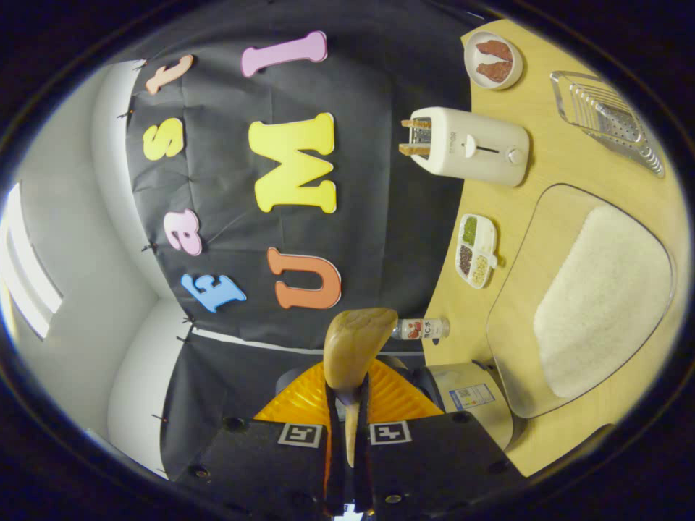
At what distance from the camera does the spot at [527, 309] appear? A rough figure will do. 27 cm.
Given the spot at [500, 304] and the spot at [245, 324], return the one farther from the camera. The spot at [245, 324].
What is the depth value of the spot at [402, 299]? A rough figure will do. 83 cm.
The spot at [511, 140]: more than 50 cm from the lens or not? No.
